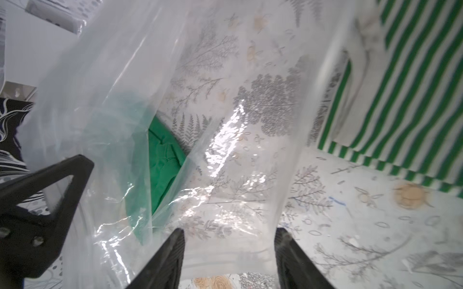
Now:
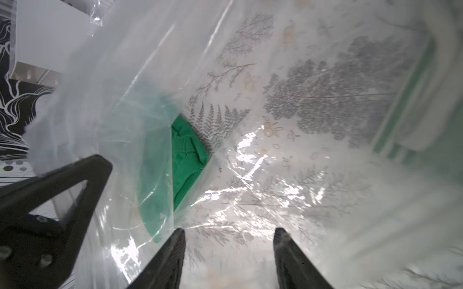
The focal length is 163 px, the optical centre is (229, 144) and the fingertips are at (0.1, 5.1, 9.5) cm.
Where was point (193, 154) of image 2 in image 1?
[173, 160]
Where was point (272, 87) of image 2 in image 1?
[240, 98]
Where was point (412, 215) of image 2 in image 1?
[349, 198]
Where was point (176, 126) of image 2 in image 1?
[160, 135]
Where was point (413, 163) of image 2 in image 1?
[346, 156]
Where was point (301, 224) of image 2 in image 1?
[269, 215]
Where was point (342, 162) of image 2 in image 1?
[297, 159]
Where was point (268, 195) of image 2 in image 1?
[242, 192]
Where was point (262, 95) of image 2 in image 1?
[232, 105]
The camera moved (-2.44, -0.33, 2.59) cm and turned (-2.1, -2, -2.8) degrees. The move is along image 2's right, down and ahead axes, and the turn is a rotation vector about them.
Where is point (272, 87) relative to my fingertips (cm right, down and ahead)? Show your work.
Match in image 1: (240, 98)
Lens distortion: small
With the camera's turn undone = (240, 98) rotated by (2.1, 2, 2.8) degrees = (248, 92)
Shift in x = 248 − 272 = -24 px
Pixels from centre = 248 − 229 = 19 px
Depth = (focal length × move right − pixels from centre × move ahead) ÷ shift = (163 × (-2.44) − 19 × 2.59) ÷ (-24) = (-397.72 − 49.21) ÷ (-24) = -446.93 ÷ (-24) = 18.6 cm
Right of the camera ≈ 4.9 cm
Down from the camera ≈ -6.1 cm
From the fingertips = (right, down, depth) − fingertips = (4.9, -6.1, 18.6) − (0.1, 5.1, 9.5) = (4.8, -11.2, 9.1) cm
If I closed now, would that point be between the fingertips? no
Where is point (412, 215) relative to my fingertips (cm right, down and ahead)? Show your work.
Match in image 1: (349, 198)
Lens distortion: small
With the camera's turn undone = (349, 198) rotated by (2.1, 2, 2.8) degrees = (354, 199)
Shift in x = 354 − 412 = -58 px
Pixels from centre = 354 − 229 = 125 px
Depth = (focal length × move right − pixels from centre × move ahead) ÷ shift = (163 × (-2.44) − 125 × 2.59) ÷ (-58) = (-397.72 − 323.75) ÷ (-58) = -721.47 ÷ (-58) = 12.4 cm
Right of the camera ≈ 14.0 cm
Down from the camera ≈ 5.1 cm
From the fingertips = (right, down, depth) − fingertips = (14.0, 5.1, 12.4) − (0.1, 5.1, 9.5) = (13.9, 0.0, 2.9) cm
If I closed now, would that point be between the fingertips? no
